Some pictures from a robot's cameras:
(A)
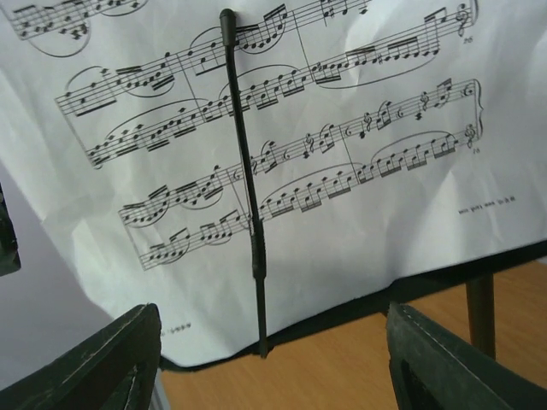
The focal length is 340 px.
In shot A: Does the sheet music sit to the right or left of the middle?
right
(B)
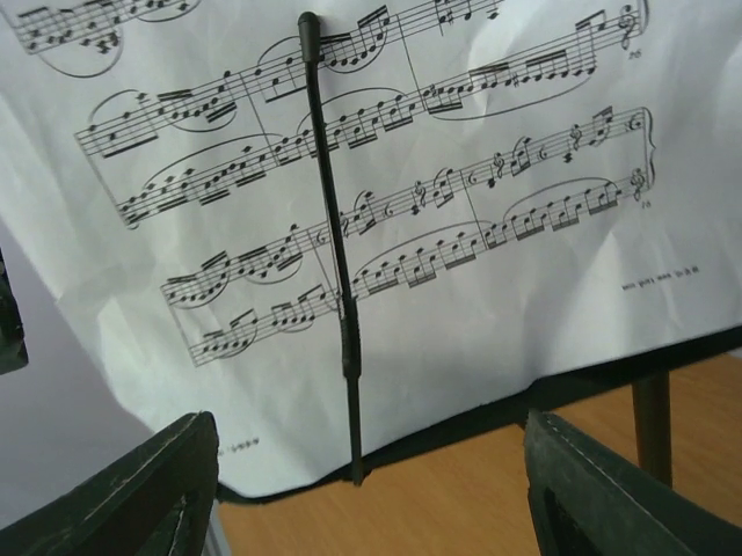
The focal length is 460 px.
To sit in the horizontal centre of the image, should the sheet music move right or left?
left
